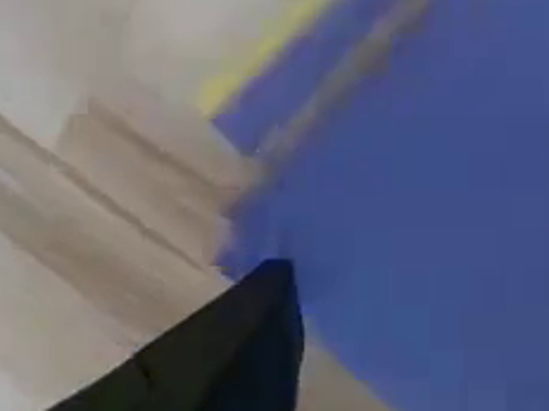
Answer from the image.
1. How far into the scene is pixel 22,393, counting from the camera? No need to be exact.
154 mm.
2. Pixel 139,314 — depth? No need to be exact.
143 mm.
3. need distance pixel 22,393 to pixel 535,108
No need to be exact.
108 mm.
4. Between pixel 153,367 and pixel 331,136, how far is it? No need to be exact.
57 mm.
